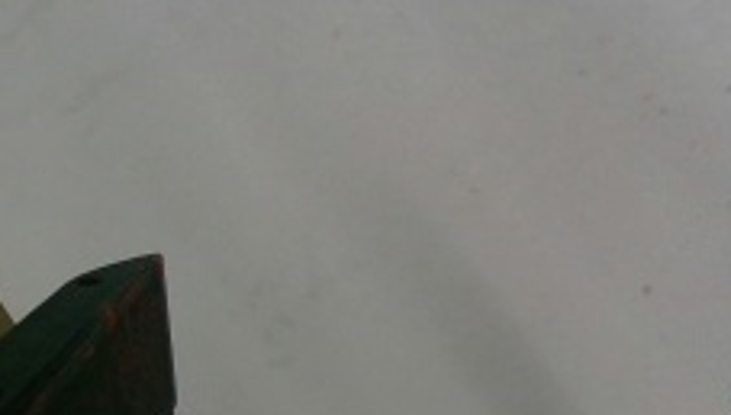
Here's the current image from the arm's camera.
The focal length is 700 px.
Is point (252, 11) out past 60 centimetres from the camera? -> No.
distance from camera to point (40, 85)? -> Somewhere near 26.5 centimetres.
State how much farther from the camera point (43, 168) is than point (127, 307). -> That's about 17.9 centimetres.
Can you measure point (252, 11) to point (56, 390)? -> Approximately 21.1 centimetres.
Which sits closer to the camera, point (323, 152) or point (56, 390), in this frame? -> Point (56, 390), it seems.
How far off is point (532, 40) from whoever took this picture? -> It's about 24.5 centimetres away.
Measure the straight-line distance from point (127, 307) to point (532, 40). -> I'd say 19.6 centimetres.
